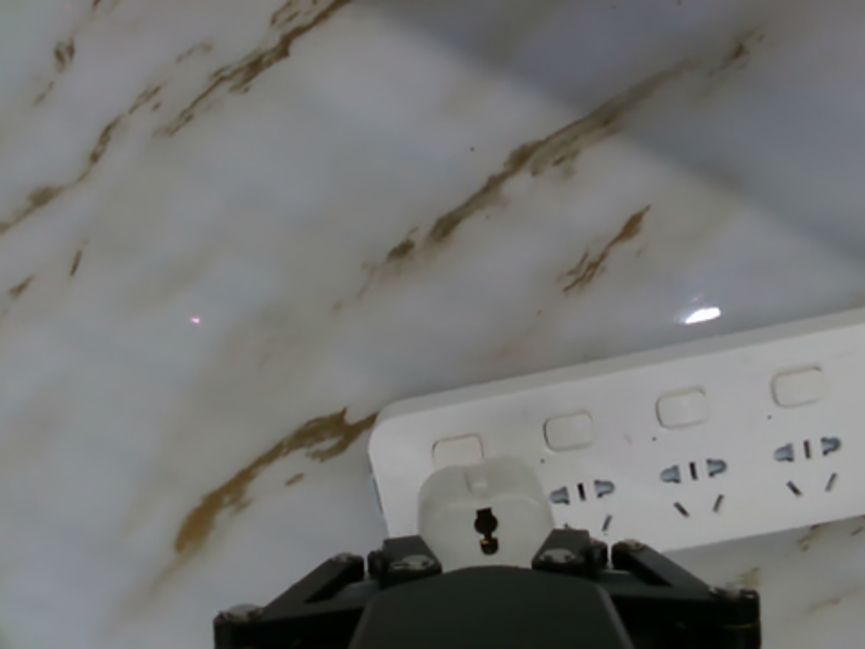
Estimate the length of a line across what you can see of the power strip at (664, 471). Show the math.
Physical size ≈ 7.7 cm
Edge pixels: (641, 353), (679, 548)
Apparent size = √((679 − 641)² + (548 − 353)²) = 199 px
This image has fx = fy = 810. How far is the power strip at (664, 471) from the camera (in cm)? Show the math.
Depth = focal length × physical size / apparent size = 810 × 7.7 / 199 = 31.3 cm
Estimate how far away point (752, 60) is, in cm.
30.4
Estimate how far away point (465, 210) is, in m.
0.315
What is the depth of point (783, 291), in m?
0.321
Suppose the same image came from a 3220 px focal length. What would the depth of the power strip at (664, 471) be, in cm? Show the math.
Depth = focal length × physical size / apparent size = 3220 × 7.7 / 199 = 124.6 cm
